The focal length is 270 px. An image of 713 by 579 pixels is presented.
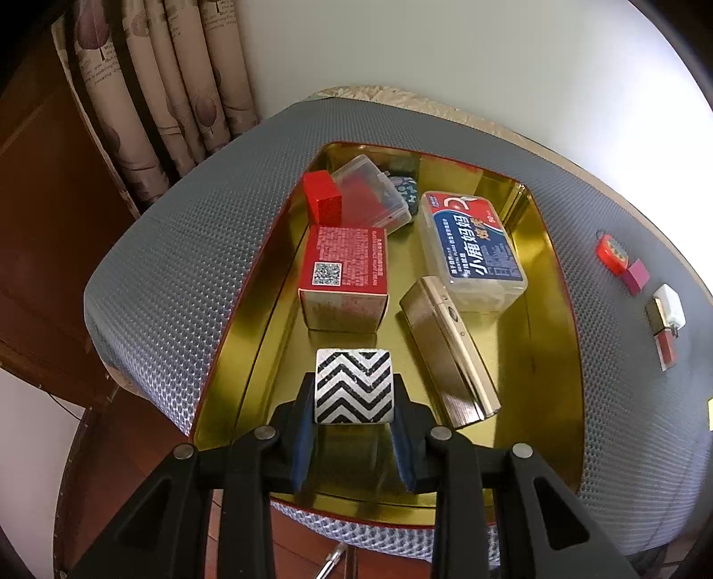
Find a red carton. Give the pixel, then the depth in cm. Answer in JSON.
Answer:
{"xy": [346, 272], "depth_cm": 12.7}

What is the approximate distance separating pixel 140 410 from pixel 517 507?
98.9 centimetres

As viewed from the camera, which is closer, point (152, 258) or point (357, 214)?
point (357, 214)

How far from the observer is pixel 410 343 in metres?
0.16

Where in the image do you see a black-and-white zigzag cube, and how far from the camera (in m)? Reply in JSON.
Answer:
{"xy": [354, 385], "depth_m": 0.096}

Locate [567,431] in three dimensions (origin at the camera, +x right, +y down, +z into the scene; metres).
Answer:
(0.110, 0.063, 0.097)

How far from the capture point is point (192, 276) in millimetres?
189

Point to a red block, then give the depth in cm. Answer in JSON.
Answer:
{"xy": [323, 205], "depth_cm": 13.6}

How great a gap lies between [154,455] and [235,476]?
87.9cm

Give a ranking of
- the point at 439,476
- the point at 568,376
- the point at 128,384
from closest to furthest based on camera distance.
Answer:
the point at 439,476
the point at 568,376
the point at 128,384

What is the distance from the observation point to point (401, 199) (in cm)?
16.4

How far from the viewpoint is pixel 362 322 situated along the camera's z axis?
0.15 meters

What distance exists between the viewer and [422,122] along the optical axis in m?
0.33

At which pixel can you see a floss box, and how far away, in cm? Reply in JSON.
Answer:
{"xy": [473, 250], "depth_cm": 15.2}

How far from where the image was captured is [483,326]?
0.17m

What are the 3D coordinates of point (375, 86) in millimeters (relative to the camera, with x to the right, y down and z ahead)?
(45, -435, 406)

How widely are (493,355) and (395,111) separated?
399 mm

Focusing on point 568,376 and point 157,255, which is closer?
point 568,376

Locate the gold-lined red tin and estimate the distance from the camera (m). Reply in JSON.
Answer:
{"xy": [557, 348], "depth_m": 0.125}

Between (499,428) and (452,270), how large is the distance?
99mm

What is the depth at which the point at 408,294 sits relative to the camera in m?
0.15

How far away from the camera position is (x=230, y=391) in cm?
11.5

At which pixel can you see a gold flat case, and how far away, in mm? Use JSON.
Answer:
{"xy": [448, 352], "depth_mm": 130}
